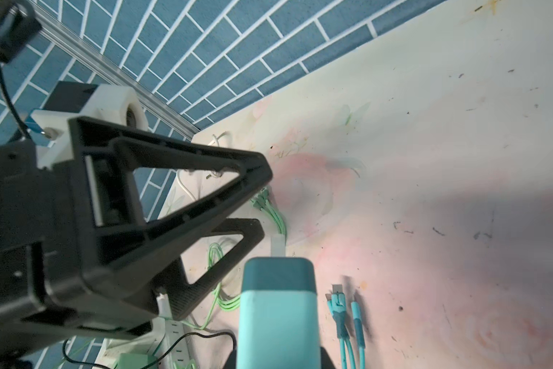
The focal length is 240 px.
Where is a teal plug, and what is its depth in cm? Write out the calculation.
Position in the image: (279, 332)
Opposite edges: (237, 341), (319, 341)
Apparent size = 319 - 237 = 82 px
True size ≈ 2.6 cm
Distance from the camera = focal length * true size / apparent size = 240 * 2.6 / 82 = 7.6 cm
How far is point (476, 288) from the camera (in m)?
0.154
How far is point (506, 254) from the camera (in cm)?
15.0
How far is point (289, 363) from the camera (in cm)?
7.2
